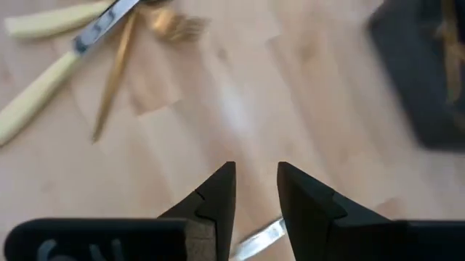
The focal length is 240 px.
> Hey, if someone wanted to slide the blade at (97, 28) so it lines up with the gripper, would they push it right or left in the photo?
Right.
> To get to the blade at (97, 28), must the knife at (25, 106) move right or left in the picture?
Right.
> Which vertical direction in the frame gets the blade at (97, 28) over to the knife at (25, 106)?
Down.
